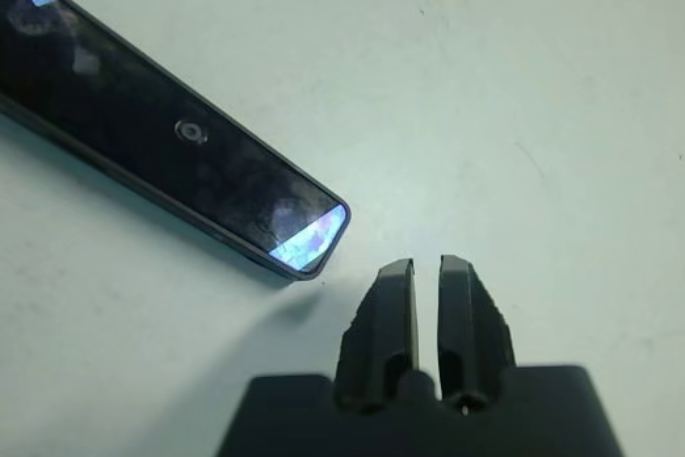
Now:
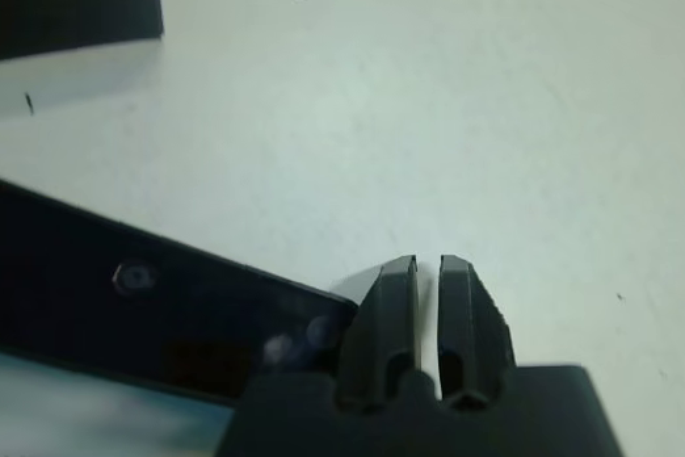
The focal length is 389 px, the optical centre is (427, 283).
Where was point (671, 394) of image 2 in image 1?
[437, 34]
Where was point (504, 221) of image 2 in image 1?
out of view
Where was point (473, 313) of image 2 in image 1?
on the gripper
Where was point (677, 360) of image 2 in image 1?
[445, 4]
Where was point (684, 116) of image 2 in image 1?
out of view
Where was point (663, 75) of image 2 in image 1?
out of view
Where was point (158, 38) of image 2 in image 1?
out of view
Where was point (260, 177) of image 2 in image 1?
out of view
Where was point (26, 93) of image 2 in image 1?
out of view
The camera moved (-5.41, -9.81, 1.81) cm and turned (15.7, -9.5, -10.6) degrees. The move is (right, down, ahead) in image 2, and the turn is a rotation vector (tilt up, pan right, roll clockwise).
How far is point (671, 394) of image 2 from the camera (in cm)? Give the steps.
Match in image 1: (437, 34)
Lens distortion: small
With the camera's turn undone = (437, 34) rotated by (-15.7, 9.5, 10.6) degrees = (530, 171)
Disparity in y = 171 − 394 = -223 px
Pixels from centre = 171 − 283 = -112 px
Depth = (focal length × move down − pixels from centre × move ahead) ÷ disparity = (389 × (-9.81) − (-112) × 1.81) ÷ (-223) = (-3816.09 − (-202.72)) ÷ (-223) = -3613.37 ÷ (-223) = 16.2 cm
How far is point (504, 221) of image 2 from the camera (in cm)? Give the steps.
Match in image 1: out of view, so can't triangulate
Depth ≈ 13.9 cm
